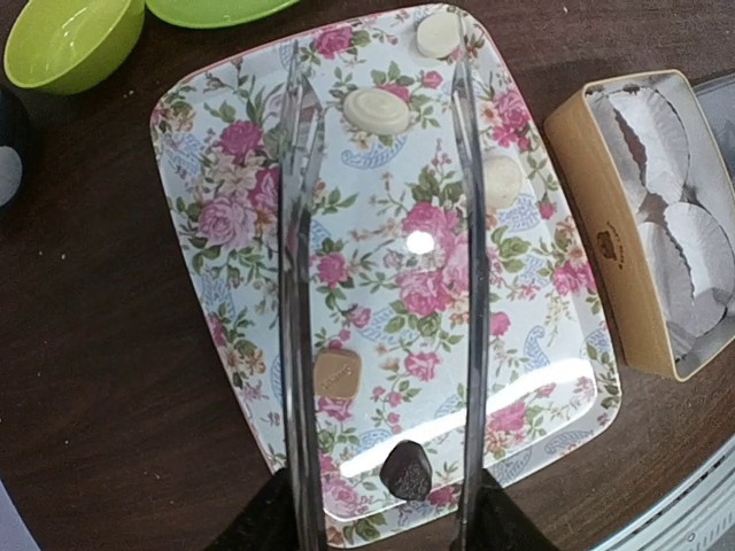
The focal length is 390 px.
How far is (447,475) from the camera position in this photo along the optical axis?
0.216 metres

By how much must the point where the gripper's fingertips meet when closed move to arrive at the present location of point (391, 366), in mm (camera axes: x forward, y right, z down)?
(119, 6, -9)

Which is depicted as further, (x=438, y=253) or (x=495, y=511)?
(x=438, y=253)

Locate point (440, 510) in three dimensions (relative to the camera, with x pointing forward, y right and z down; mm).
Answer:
(204, 38, 133)

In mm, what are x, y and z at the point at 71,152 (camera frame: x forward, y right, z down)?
(201, -214, -95)

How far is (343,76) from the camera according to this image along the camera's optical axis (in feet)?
0.690

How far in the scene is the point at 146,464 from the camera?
0.676 ft

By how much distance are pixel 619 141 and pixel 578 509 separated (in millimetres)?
262

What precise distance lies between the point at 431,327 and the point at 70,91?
0.907 feet

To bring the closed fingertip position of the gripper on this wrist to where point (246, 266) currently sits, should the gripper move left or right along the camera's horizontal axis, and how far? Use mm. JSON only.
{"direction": "left", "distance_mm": 74}

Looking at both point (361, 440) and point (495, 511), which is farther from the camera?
point (361, 440)

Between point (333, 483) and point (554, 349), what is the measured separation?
0.157 metres

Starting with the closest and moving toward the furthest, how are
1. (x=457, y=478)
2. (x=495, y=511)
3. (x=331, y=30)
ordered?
(x=495, y=511)
(x=331, y=30)
(x=457, y=478)

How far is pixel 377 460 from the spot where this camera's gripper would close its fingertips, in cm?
12.9

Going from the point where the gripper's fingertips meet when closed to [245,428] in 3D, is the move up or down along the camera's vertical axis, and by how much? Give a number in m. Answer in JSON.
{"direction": "down", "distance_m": 0.031}

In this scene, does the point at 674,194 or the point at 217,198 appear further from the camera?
the point at 674,194

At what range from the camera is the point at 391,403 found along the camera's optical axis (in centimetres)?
21.2

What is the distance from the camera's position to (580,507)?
0.757ft

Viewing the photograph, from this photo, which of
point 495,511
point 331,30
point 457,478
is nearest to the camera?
point 495,511

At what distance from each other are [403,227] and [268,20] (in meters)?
0.173

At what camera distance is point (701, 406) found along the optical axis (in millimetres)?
241

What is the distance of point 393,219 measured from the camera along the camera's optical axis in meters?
0.212

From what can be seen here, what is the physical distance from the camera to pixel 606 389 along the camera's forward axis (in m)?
0.217

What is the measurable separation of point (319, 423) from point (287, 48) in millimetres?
220

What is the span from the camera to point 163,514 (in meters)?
0.207

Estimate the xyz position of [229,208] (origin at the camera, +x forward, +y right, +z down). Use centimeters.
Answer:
(20.6, -8.4, -4.5)

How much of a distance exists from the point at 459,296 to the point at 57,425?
0.955 ft
